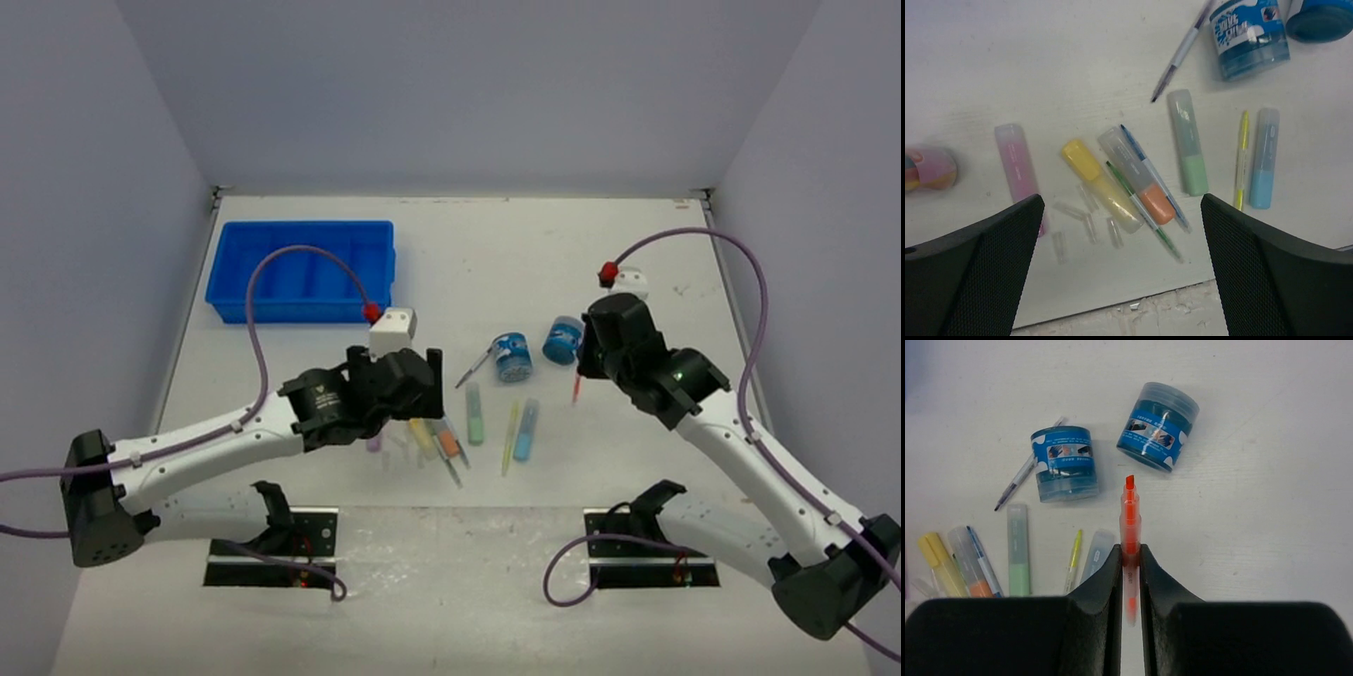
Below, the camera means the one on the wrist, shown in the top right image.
the orange marker stick @ 1140,175 depth along approach from fingertips:
4.2 in
the yellow marker stick @ 1097,185 separation from fingertips:
5.4 in
fingertips → the thin grey pen @ 1181,52:
8.7 in
lateral correction for the orange marker stick @ 1140,175:
right
the thin green pen @ 1146,213 along-axis offset from fingertips:
3.3 in
